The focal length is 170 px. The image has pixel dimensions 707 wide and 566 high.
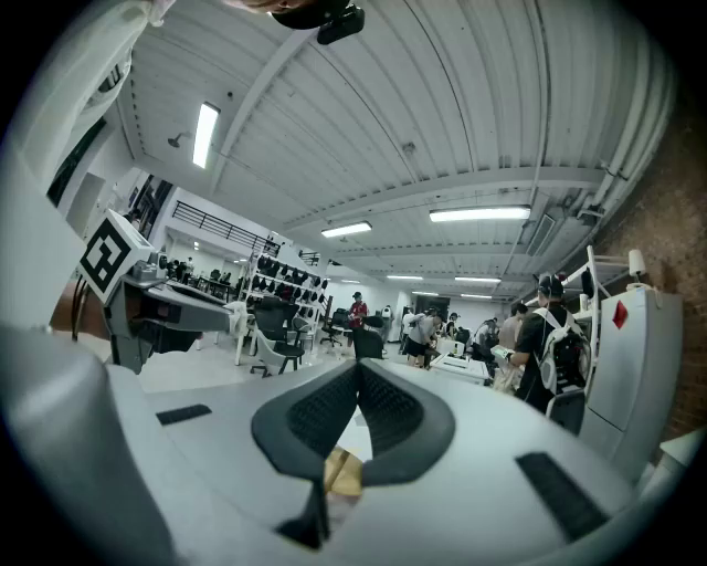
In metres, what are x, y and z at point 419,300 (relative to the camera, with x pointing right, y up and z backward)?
(2.117, -0.737, -5.588)

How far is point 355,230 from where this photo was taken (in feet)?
9.310

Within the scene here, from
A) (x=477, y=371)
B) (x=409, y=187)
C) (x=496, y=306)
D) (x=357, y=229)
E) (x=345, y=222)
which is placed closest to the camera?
(x=477, y=371)

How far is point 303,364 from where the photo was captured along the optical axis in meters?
2.808

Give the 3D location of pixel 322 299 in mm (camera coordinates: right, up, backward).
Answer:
(-1009, -552, -4506)

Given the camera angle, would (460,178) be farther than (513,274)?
No

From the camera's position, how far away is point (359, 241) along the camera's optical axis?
4.323 meters

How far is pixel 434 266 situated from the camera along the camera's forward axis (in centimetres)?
464.9

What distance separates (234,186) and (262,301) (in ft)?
7.777

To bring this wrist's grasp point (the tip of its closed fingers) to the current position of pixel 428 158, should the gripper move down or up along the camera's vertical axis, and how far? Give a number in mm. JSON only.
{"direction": "up", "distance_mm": 1386}

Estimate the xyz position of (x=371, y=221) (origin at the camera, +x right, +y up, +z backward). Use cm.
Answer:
(26.2, 114.3, -320.3)

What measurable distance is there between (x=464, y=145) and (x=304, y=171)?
2052mm

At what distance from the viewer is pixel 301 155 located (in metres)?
1.795

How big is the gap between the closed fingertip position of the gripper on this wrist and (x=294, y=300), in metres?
3.733

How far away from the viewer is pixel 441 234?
3.042 m

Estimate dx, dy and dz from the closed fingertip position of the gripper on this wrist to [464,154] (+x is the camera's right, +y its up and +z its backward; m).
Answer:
(1.110, 1.354, -1.209)

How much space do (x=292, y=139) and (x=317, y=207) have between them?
1478 millimetres

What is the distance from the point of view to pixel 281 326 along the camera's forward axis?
2.402 m

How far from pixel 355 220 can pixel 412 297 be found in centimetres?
349.3

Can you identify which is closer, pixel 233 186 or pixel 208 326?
pixel 208 326

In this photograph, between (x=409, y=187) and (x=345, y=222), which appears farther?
(x=345, y=222)

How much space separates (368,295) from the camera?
17.728 feet

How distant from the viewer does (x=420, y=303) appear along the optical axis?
5543 mm

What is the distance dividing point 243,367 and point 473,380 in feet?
9.369

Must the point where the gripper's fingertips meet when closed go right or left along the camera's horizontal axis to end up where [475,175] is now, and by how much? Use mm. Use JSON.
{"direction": "right", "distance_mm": 1301}

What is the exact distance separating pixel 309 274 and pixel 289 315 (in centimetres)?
123.6

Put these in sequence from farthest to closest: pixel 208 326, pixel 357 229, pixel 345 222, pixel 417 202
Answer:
pixel 345 222 > pixel 357 229 > pixel 417 202 > pixel 208 326
